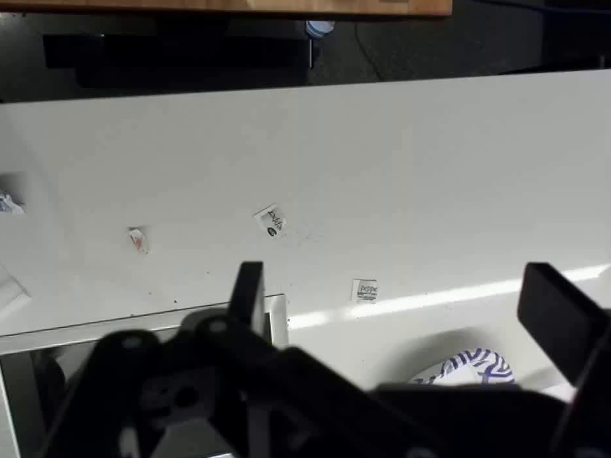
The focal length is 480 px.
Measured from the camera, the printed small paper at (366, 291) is 520 millimeters away.
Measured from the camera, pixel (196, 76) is 1262 millimeters away.
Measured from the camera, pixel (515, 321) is 578 millimeters away.
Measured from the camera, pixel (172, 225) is 453 millimeters away.
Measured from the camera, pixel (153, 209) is 446 millimeters away.
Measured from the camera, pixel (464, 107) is 502 millimeters away.
